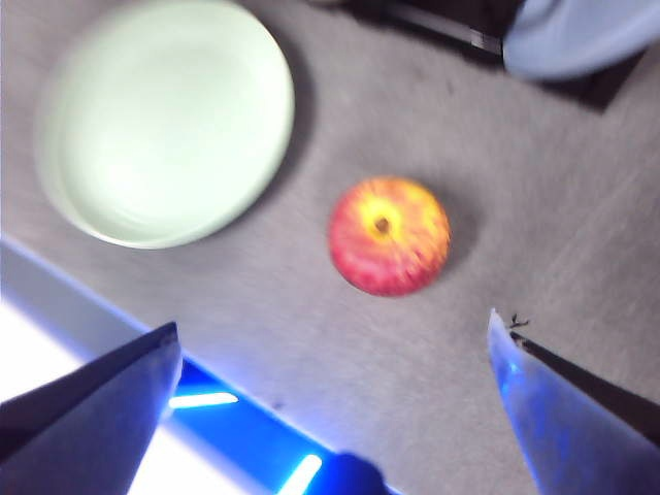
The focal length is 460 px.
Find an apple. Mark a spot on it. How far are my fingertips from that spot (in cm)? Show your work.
Where the fingertips would meet: pixel (337, 335), depth ≈ 13.4 cm
Apple: pixel (389, 235), depth ≈ 26.9 cm
Forward = object depth − fingertip depth = 26.9 − 13.4 = 13.5 cm
Right of the fingertips ≈ 3.0 cm
Down from the fingertips ≈ -3.2 cm
Total distance = √(forward² + right² + down²) = √(13.5² + 3.0² + (-3.2)²) = 14.2 cm
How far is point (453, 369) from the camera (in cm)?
29.9
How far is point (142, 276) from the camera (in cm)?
35.3
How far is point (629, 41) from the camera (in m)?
0.20
